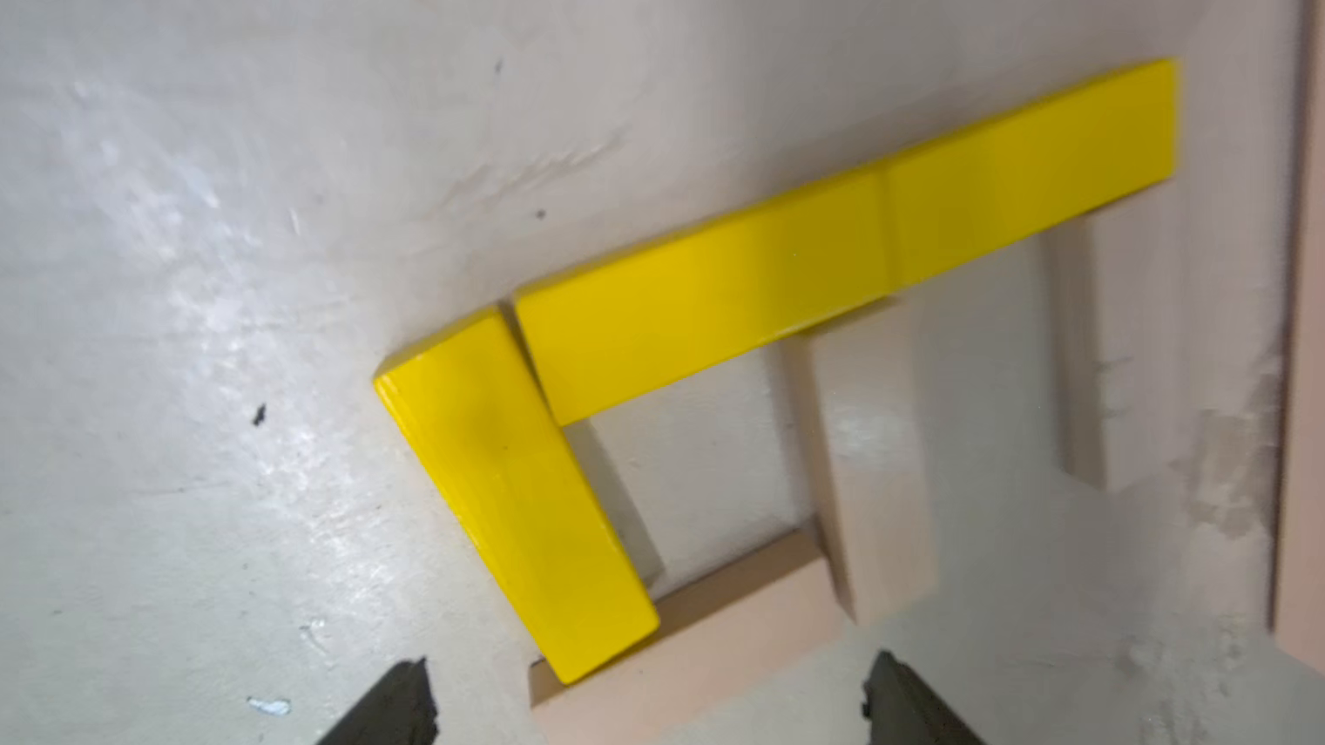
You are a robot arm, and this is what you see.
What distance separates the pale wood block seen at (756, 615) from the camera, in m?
Close to 0.166 m.
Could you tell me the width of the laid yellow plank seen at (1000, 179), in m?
0.031 m or so.
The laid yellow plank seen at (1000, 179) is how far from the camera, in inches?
The depth is 5.9 in.
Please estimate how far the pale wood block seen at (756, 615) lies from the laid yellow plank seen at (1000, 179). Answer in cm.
They're about 12.6 cm apart.
